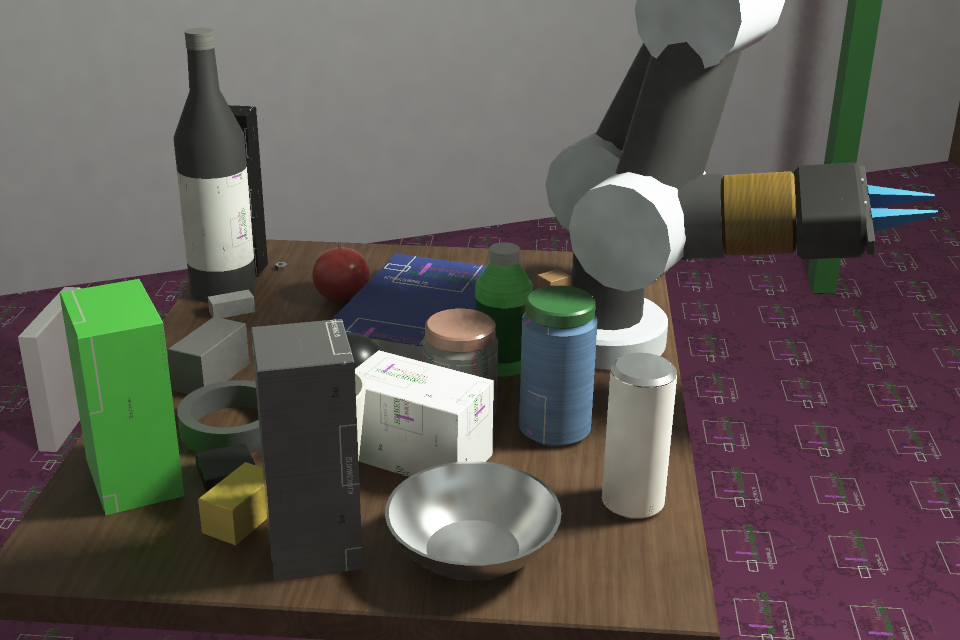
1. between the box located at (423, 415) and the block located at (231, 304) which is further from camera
The block
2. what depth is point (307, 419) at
0.85m
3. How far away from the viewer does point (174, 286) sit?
3.54m
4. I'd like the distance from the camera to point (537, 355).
1.04m
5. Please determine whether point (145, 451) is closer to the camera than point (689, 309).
Yes
